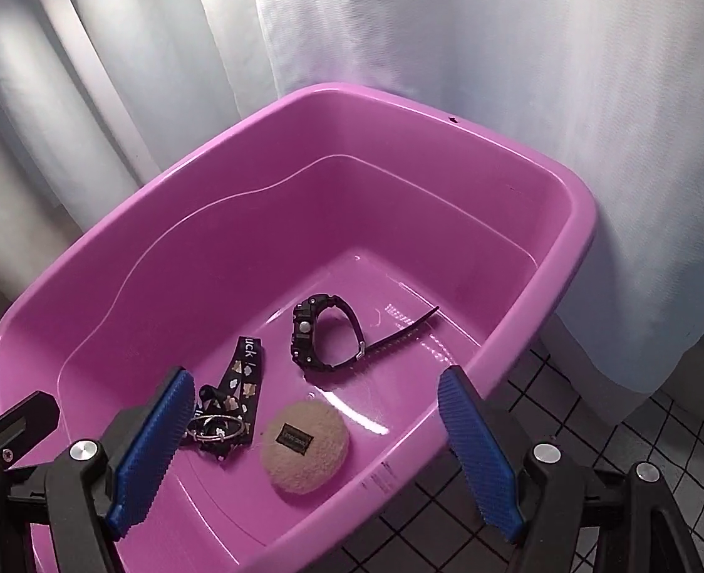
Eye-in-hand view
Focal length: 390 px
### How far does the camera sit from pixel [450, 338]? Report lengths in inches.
approximately 13.6 inches

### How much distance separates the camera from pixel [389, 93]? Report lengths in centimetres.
approximately 26.9 centimetres

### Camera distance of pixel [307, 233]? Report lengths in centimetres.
approximately 37.0 centimetres

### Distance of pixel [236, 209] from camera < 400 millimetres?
yes

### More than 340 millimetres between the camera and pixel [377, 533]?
no

